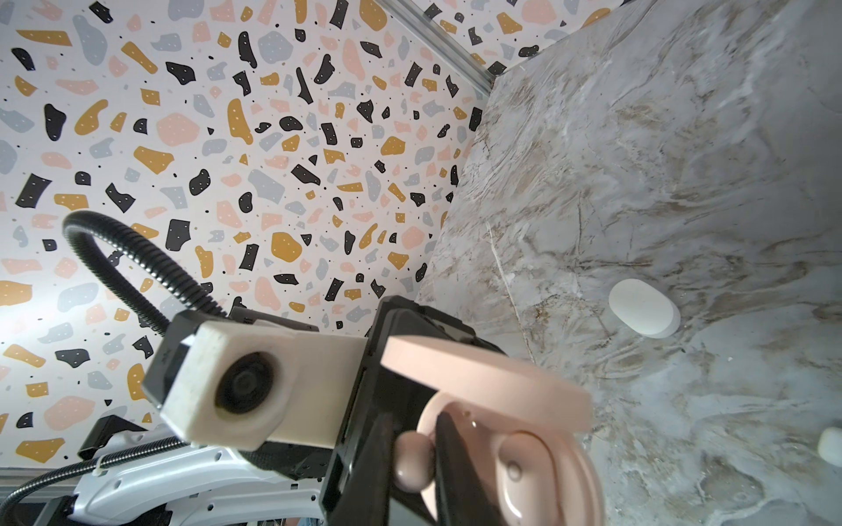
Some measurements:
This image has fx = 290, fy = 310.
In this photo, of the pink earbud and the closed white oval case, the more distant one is the closed white oval case.
